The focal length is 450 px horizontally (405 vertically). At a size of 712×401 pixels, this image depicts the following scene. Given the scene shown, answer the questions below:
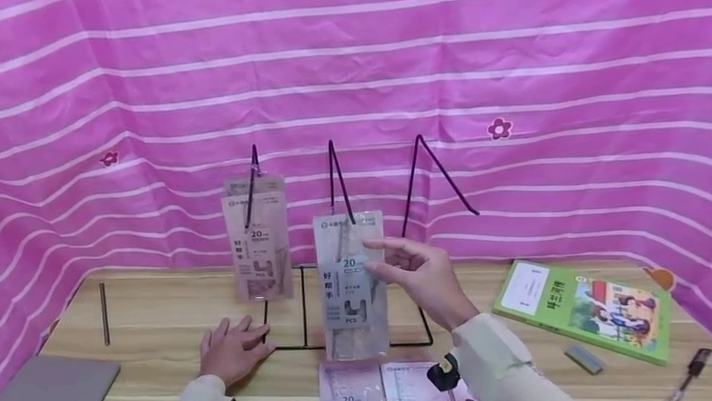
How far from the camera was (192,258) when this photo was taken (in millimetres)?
786

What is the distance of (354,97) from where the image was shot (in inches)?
26.37

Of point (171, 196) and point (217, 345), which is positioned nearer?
point (217, 345)

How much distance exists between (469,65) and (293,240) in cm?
37.6

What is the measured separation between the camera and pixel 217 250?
77.8 centimetres

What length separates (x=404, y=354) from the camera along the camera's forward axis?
0.649m

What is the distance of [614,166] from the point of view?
30.46 inches

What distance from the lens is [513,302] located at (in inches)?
29.58

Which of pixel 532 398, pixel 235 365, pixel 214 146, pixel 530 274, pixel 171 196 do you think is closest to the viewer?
pixel 532 398

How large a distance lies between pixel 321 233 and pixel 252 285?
0.198 m

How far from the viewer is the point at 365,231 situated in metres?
0.549

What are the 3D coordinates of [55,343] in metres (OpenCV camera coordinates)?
(-0.477, 0.250, 0.618)

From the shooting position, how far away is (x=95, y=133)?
61.1cm

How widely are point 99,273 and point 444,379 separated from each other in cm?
65.4

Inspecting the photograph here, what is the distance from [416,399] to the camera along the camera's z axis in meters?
0.576

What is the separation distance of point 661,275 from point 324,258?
615mm

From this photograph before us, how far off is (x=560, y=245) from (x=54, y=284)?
0.869 m

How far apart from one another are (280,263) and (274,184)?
0.131m

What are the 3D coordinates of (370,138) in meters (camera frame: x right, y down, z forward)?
(0.019, -0.101, 0.707)

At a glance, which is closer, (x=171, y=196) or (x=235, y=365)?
(x=235, y=365)

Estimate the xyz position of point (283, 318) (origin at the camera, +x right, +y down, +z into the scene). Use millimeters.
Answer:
(-116, 210, 701)

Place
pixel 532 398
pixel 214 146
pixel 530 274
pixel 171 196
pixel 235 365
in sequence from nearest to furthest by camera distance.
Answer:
pixel 532 398 < pixel 235 365 < pixel 214 146 < pixel 171 196 < pixel 530 274
